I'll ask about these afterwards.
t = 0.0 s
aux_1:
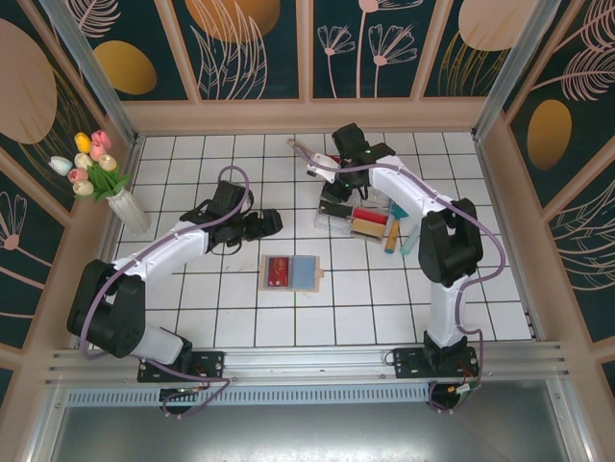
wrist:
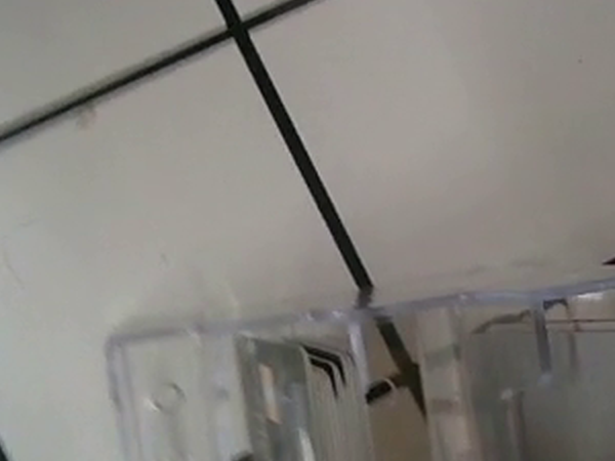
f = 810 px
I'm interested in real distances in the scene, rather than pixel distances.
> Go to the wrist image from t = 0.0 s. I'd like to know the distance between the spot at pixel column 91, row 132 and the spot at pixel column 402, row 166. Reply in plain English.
The real-world distance between the spot at pixel column 91, row 132 and the spot at pixel column 402, row 166 is approximately 8 centimeters.
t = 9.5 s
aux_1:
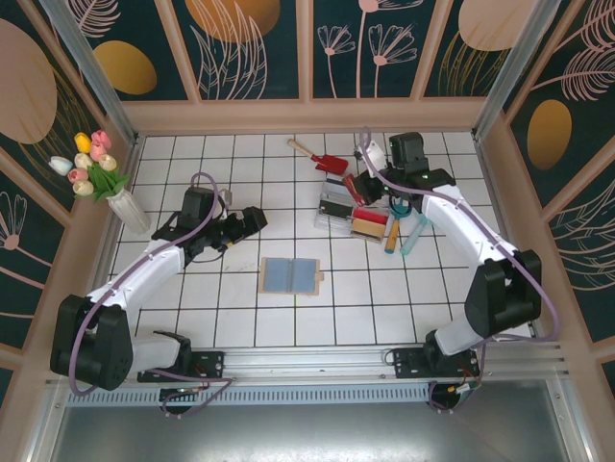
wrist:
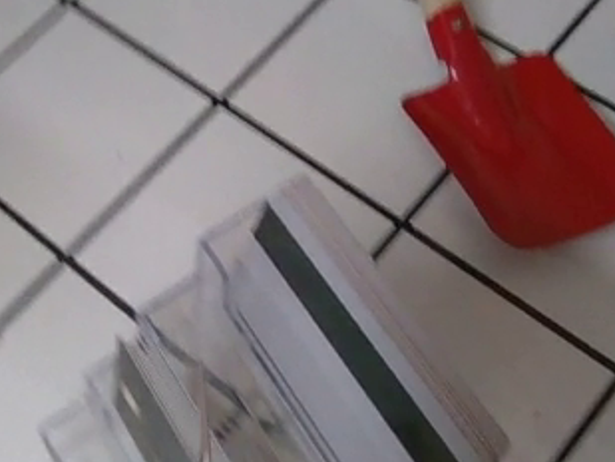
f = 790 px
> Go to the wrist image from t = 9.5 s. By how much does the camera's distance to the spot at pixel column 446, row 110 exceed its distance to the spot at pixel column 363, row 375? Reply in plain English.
The difference in camera distance, the spot at pixel column 446, row 110 minus the spot at pixel column 363, row 375, is 16 centimeters.
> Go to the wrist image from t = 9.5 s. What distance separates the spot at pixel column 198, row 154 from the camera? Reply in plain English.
From where the picture was taken, the spot at pixel column 198, row 154 is about 35 centimeters away.
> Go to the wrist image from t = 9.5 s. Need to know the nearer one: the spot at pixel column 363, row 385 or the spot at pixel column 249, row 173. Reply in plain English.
Checking the spot at pixel column 363, row 385 against the spot at pixel column 249, row 173, the one with less depth is the spot at pixel column 363, row 385.
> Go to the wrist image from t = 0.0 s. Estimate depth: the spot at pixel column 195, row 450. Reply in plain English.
Measured from the camera, the spot at pixel column 195, row 450 is 20 centimeters away.
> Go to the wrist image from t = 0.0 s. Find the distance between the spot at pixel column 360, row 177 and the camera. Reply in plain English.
In camera coordinates, the spot at pixel column 360, row 177 has a depth of 21 centimeters.
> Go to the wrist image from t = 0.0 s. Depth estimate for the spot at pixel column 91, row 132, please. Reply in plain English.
The range from the camera to the spot at pixel column 91, row 132 is 21 centimeters.
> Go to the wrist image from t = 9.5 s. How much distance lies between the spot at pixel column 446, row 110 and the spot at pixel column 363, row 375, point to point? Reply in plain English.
Taking depth into account, the spot at pixel column 446, row 110 and the spot at pixel column 363, row 375 are 18 centimeters apart.
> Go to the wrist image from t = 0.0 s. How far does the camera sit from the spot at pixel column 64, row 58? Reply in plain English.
The spot at pixel column 64, row 58 has a depth from the camera of 21 centimeters.
